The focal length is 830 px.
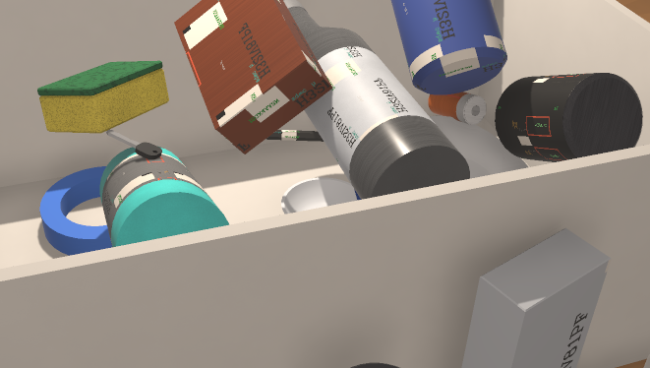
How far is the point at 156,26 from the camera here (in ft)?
2.608

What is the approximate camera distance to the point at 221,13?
0.692m

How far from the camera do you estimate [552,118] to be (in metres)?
0.652

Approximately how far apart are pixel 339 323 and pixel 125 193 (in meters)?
0.172

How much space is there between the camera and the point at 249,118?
2.054ft

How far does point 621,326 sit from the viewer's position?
651 mm

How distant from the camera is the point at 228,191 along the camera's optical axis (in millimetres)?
848

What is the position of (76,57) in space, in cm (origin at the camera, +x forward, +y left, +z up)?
(78.6, 23.6, 12.0)

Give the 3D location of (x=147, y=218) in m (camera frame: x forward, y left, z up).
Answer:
(0.526, 0.113, -0.022)

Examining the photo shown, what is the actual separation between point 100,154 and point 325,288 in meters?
0.427

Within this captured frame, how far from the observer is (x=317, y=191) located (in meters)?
0.833

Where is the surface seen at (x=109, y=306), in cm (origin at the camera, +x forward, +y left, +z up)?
(46.0, 11.9, -6.8)

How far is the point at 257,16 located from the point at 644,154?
0.312 metres

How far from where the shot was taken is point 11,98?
31.01 inches

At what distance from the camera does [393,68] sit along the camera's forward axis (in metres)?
0.920
